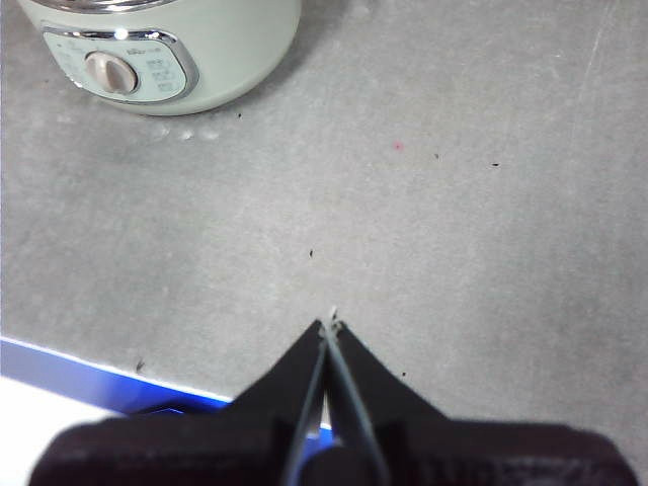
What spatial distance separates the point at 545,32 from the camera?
468 mm

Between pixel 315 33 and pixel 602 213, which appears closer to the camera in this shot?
pixel 602 213

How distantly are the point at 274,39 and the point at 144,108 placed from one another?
13.4 centimetres

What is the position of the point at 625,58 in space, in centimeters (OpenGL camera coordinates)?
(28.9, 18.1, -45.1)

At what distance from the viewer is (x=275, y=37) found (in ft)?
1.355

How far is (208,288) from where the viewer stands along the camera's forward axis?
38.2 centimetres

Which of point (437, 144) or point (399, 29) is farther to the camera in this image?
point (399, 29)

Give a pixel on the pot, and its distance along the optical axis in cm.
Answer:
[183,50], 35.6 cm

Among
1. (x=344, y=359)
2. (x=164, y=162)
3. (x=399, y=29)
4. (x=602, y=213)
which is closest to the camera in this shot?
(x=344, y=359)

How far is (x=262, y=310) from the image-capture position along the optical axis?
0.372 m

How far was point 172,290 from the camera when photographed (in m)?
0.382

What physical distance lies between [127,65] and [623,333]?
17.09 inches

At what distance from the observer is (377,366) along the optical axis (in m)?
0.098

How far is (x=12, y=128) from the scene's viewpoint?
0.454m

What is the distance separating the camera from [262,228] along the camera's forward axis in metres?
0.400

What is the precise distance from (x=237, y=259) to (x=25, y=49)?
0.354m

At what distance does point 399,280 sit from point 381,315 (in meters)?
0.033

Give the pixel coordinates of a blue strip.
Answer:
(90, 374)

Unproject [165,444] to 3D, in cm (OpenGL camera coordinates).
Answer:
(-1.9, -2.4, -5.3)
